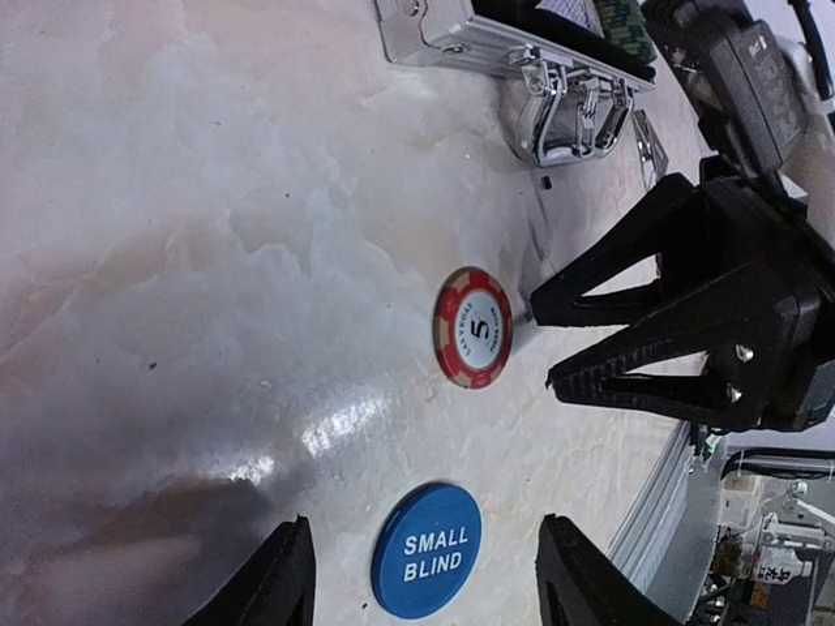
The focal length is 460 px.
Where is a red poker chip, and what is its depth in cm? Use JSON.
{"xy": [471, 325], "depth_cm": 15.2}
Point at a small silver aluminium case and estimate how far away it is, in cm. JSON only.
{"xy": [427, 31], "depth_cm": 11.5}
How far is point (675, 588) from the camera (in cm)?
44.7
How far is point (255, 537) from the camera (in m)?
0.098
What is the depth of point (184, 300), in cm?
8.9
